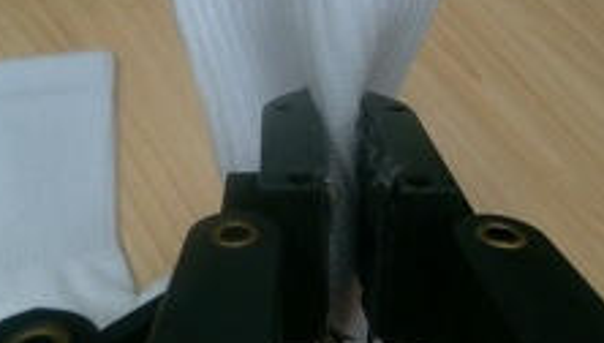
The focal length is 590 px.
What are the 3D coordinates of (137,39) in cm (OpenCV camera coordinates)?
(-8.1, -6.5, 28.1)

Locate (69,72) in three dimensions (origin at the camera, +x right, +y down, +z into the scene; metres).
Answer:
(-0.108, -0.046, 0.266)

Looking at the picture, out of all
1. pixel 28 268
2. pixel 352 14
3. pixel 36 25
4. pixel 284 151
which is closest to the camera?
pixel 284 151

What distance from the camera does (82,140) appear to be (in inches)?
9.99

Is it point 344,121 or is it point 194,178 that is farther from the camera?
point 194,178

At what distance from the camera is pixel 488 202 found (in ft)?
0.894

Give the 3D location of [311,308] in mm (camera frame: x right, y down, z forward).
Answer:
(1, 18, 82)

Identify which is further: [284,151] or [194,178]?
[194,178]

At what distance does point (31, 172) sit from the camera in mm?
245

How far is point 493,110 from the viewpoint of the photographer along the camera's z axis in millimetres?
292

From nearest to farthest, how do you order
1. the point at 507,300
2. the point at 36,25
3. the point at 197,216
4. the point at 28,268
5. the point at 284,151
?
the point at 507,300 < the point at 284,151 < the point at 28,268 < the point at 197,216 < the point at 36,25

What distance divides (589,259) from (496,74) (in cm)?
9.7

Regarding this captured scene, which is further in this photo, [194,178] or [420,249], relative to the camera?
[194,178]

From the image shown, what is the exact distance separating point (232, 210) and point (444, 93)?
0.232 meters

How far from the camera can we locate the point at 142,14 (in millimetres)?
287

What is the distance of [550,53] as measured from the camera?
311 millimetres

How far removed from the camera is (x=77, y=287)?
0.752ft

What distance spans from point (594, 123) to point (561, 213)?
2.17 inches

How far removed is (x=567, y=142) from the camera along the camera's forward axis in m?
0.291

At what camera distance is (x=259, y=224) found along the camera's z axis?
0.074 metres

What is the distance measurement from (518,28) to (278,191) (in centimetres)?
27.6

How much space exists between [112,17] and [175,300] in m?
0.253
